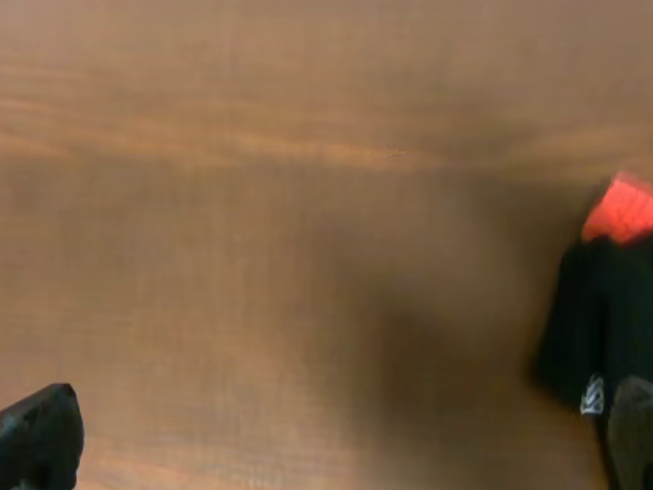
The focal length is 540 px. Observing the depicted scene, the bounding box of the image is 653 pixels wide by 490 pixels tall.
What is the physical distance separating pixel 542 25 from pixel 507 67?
0.157ft

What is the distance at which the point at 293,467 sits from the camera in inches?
9.35

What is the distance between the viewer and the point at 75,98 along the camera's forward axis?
34.5 cm

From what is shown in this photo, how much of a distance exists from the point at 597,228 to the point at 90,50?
33.6 centimetres

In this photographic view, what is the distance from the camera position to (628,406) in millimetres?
89

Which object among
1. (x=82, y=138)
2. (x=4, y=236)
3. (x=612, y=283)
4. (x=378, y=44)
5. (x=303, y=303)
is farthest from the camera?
(x=378, y=44)

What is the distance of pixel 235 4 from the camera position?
379mm

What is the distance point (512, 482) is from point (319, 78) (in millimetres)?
250

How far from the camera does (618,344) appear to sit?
22.3 centimetres

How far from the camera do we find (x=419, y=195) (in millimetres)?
298

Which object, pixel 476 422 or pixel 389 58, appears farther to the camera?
pixel 389 58

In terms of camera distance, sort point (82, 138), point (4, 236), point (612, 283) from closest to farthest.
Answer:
point (612, 283) → point (4, 236) → point (82, 138)

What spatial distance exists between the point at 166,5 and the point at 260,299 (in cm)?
23.9

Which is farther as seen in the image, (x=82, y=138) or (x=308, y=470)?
(x=82, y=138)

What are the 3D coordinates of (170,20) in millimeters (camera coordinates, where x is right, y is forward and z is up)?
(-109, 375, 157)

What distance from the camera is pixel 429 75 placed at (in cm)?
33.8

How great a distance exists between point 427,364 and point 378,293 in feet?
0.140

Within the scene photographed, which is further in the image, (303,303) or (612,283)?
(303,303)

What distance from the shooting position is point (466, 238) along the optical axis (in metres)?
0.284

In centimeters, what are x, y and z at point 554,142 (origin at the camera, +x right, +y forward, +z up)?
(13.3, 30.9, 6.0)

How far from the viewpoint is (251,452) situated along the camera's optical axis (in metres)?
0.241

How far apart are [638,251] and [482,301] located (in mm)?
74

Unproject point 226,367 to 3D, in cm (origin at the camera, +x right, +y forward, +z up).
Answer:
(-4.7, 25.9, -5.8)
